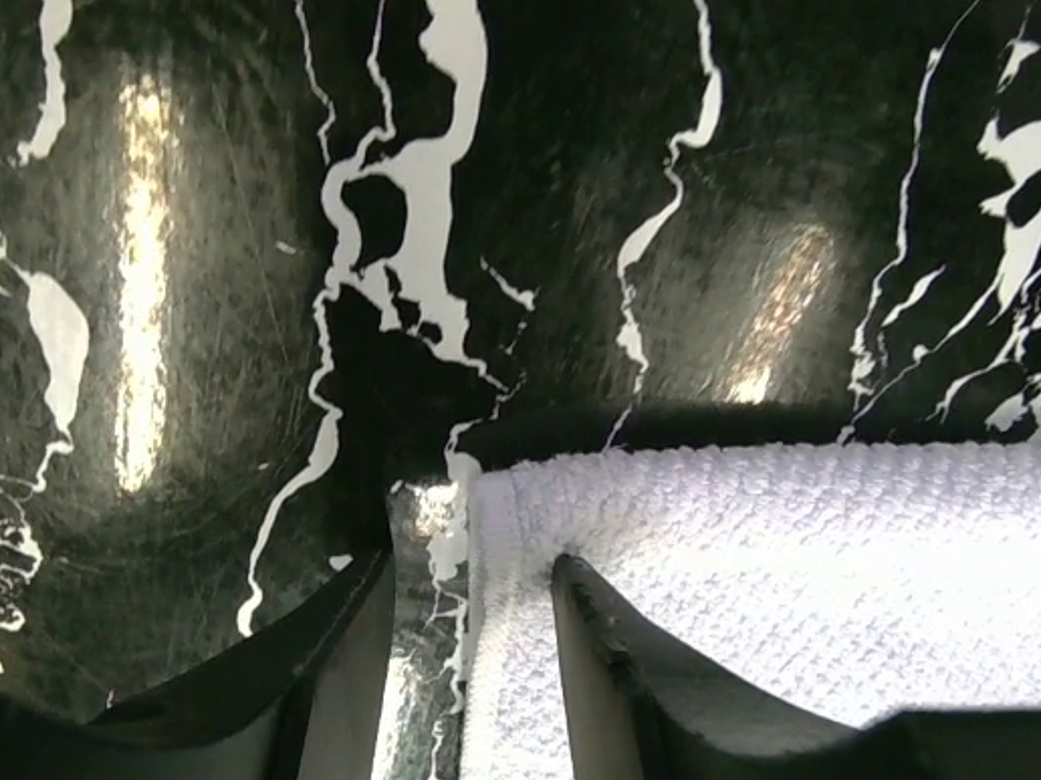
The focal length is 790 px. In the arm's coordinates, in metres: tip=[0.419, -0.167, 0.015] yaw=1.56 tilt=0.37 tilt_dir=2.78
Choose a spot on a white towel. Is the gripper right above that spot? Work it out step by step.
White towel: pixel (866, 583)
Where the gripper would land: (471, 572)
Offset right in the picture ~ 0.079 m
Offset up in the picture ~ -0.006 m
Picture right, in the arm's axes = (cos(yaw), sin(yaw)) = (cos(1.56), sin(1.56)) = (0.011, 1.000)
Picture up, in the arm's axes = (-sin(yaw), cos(yaw)) = (-1.000, 0.011)
Move = offset right * picture right + offset up * picture up = 0.079 * (0.011, 1.000) + (-0.006) * (-1.000, 0.011) = (0.007, 0.079) m
Target = tip + move = (0.419, -0.167) + (0.007, 0.079) = (0.426, -0.088) m
Distance to move = sqrt(0.007**2 + 0.079**2) = 0.079 m
Lined up (within 0.02 m)? 0.079 >= 0.02, so no
